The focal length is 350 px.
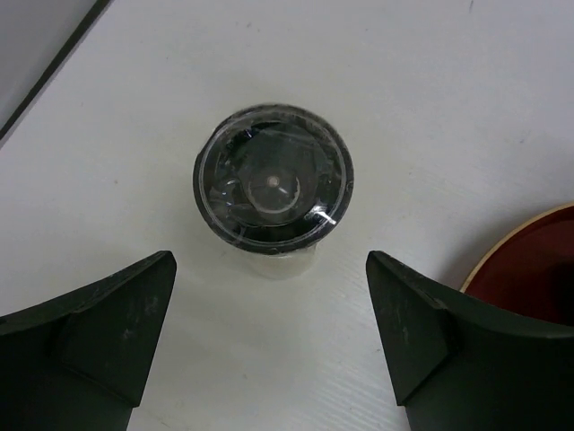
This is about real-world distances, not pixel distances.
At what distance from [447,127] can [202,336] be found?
0.820ft

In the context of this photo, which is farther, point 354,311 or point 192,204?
point 192,204

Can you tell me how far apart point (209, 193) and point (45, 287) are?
0.204 m

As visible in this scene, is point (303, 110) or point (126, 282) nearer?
point (126, 282)

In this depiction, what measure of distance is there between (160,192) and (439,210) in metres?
0.217

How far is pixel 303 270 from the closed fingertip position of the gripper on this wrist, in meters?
0.112

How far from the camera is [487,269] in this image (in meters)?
0.248

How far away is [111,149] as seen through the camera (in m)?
0.284

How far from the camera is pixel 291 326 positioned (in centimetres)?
24.9

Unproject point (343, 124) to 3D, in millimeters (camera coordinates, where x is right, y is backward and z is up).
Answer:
(51, -284, 78)

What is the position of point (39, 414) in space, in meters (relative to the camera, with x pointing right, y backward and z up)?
(-0.050, -0.072, -0.040)

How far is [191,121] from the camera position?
11.34 inches

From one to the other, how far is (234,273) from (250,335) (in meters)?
0.046

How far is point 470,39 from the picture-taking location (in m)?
0.301

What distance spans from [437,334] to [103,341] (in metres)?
0.085

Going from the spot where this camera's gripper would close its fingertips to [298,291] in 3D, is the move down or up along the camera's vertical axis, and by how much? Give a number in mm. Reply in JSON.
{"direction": "down", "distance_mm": 35}

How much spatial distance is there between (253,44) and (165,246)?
18.9cm

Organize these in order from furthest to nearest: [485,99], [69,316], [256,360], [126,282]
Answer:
[485,99] > [256,360] > [126,282] > [69,316]

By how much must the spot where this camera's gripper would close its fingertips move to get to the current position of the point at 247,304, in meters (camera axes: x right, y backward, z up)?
(-0.019, -0.103, -0.044)

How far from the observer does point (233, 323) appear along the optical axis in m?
0.250

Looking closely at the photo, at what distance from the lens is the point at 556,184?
10.58 inches

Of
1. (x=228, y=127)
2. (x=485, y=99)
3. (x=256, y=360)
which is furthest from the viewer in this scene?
(x=485, y=99)

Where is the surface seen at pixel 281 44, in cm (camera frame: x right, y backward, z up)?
(0.1, -30.4, 15.4)

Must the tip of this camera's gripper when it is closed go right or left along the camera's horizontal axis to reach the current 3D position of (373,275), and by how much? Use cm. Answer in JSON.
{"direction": "right", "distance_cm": 4.2}

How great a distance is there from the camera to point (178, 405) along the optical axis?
238 millimetres

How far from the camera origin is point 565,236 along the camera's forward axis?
0.835ft

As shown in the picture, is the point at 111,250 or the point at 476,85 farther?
the point at 476,85
